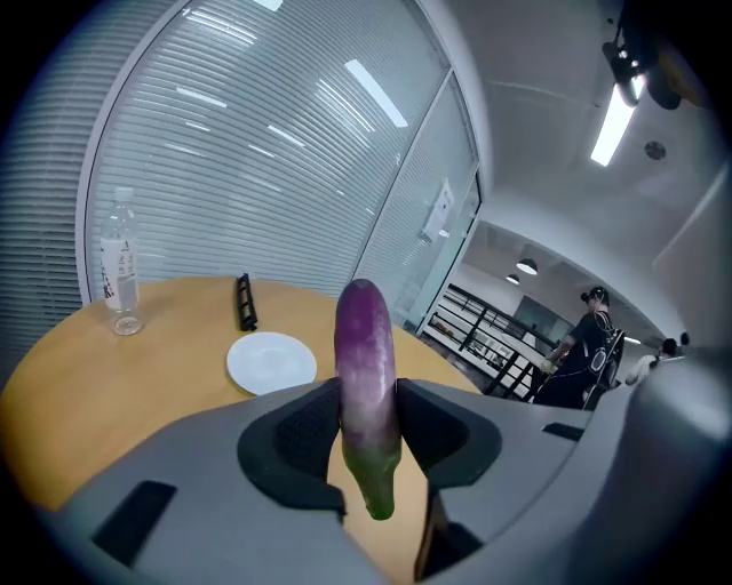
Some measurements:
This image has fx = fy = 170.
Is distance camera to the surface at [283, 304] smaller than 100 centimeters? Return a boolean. true
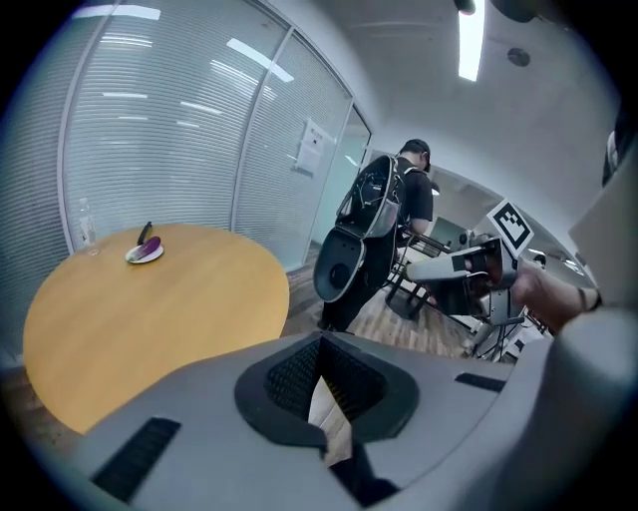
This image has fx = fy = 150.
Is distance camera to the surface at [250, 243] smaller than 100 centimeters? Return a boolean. true
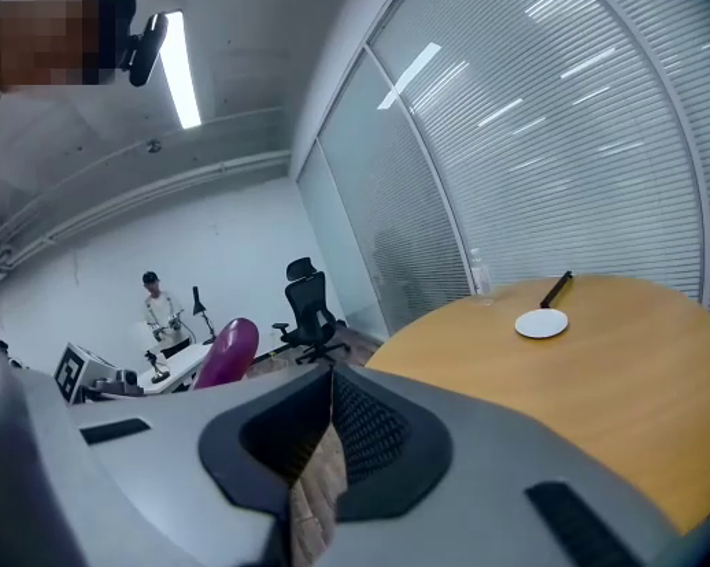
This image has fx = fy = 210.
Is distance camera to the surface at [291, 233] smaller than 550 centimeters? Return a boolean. true
